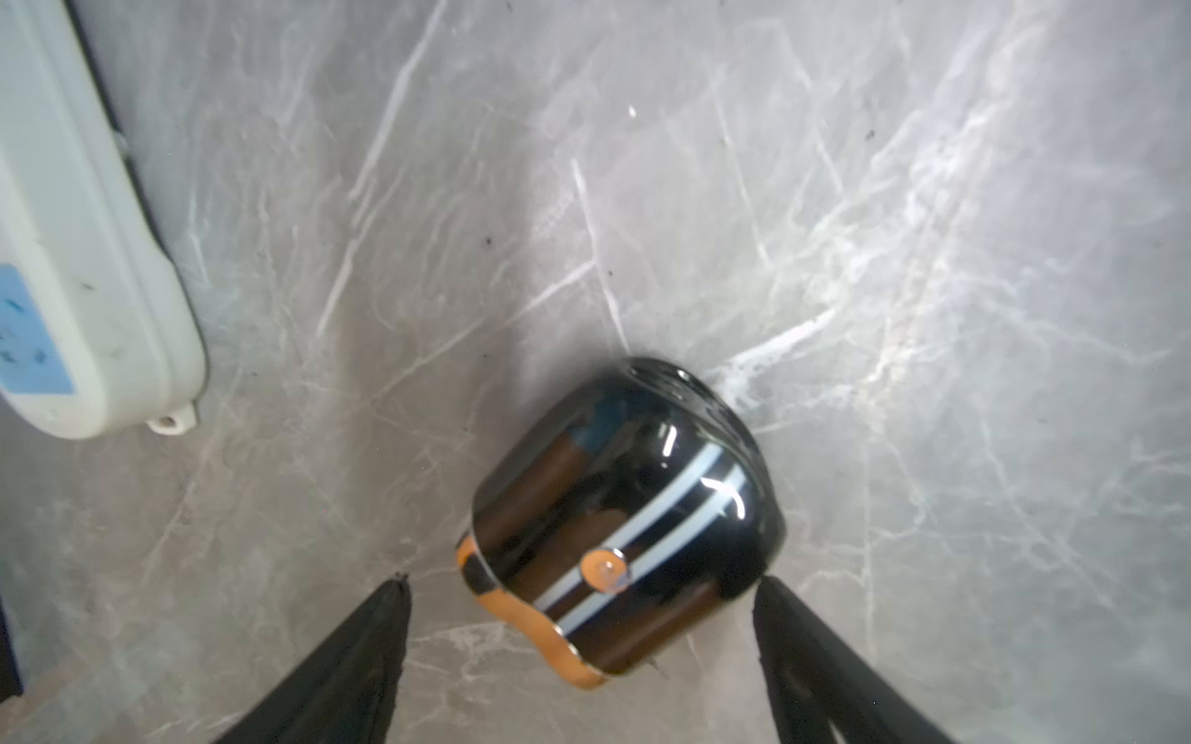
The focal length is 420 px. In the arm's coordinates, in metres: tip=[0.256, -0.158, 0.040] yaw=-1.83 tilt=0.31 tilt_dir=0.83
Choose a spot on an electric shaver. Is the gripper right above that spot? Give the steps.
Electric shaver: at (619, 515)
Where the gripper would land: (583, 601)
Error right in the picture ≈ 0.008 m
Error up in the picture ≈ 0.025 m
Picture right, in the arm's axes = (cos(yaw), sin(yaw)) = (cos(-1.83), sin(-1.83)) = (-0.256, -0.967)
Picture up, in the arm's axes = (-sin(yaw), cos(yaw)) = (0.967, -0.256)
Move = error right * picture right + error up * picture up = 0.008 * (-0.256, -0.967) + 0.025 * (0.967, -0.256) = (0.022, -0.014) m
Goal = tip + move = (0.256, -0.158) + (0.022, -0.014) = (0.278, -0.172) m
Length of the move = sqrt(0.022^2 + (-0.014)^2) = 0.026 m
Lined up (within 0.02 m)? 0.026 >= 0.02, so no
